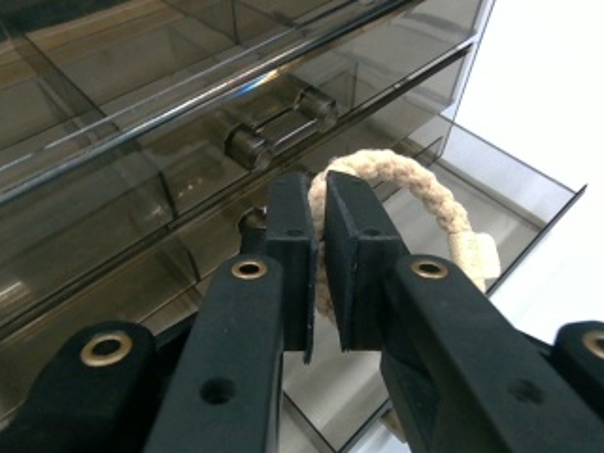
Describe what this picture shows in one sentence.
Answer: A black two-fingered gripper holds a cream braided rope loop in front of a transparent, smoky-tinted drawer unit on a white surface.
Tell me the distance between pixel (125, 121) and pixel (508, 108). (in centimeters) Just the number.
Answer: 24.9
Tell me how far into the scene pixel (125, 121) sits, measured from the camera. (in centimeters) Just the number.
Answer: 9.2
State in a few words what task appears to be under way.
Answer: Moving a rope loop near clear drawers
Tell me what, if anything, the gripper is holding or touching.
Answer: The gripper is holding a cream braided rope loop between its black fingers.
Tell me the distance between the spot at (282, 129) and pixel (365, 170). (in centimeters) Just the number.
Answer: 2.6
